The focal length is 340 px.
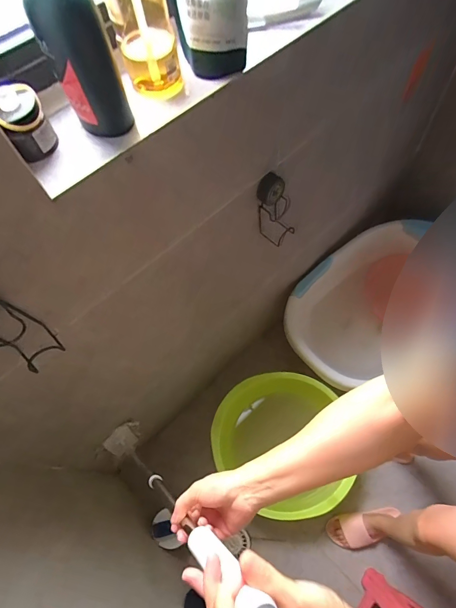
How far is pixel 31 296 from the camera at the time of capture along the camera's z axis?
0.511m

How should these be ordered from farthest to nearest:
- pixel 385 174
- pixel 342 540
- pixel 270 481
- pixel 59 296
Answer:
1. pixel 385 174
2. pixel 342 540
3. pixel 59 296
4. pixel 270 481

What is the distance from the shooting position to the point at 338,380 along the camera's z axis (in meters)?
1.052

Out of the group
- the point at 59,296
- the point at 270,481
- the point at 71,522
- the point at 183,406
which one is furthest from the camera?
the point at 183,406

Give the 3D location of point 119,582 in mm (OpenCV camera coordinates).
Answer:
(-215, 559, 604)

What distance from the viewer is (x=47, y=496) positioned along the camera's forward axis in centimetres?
70.0

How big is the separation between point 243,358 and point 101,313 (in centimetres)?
79.0

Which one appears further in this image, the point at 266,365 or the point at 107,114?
the point at 266,365

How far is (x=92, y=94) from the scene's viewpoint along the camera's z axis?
1.483 feet

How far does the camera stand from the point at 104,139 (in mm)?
487

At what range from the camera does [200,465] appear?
127.0 cm

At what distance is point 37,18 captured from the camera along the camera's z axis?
0.400 metres

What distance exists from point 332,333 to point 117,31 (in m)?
1.133

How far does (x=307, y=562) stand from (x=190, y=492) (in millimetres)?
902

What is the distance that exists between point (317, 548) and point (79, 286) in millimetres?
1069

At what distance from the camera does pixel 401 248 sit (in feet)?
4.410

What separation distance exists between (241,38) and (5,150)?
1.090ft

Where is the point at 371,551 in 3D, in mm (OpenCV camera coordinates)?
(468, 813, 943)

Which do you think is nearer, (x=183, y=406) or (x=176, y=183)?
(x=176, y=183)

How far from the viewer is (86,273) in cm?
56.9

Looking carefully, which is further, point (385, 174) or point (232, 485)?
point (385, 174)

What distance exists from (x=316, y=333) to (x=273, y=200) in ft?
2.345

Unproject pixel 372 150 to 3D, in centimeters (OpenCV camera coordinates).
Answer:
(53.0, -52.6, 128.1)
